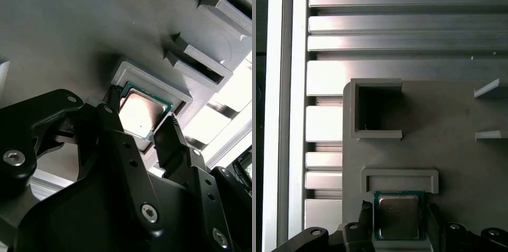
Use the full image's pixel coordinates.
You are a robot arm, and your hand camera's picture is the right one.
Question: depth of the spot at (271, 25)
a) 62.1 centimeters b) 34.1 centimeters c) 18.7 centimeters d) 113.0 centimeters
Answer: c

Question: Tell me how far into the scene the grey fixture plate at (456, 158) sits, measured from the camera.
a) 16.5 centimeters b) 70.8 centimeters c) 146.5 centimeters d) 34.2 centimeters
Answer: a

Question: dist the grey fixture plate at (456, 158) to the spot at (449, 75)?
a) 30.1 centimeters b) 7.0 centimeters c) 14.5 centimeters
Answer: b

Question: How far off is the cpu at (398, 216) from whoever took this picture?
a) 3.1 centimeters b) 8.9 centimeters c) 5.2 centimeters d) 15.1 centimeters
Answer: d

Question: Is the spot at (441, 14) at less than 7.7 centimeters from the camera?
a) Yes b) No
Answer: b

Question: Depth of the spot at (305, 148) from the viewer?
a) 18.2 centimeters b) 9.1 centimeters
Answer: a

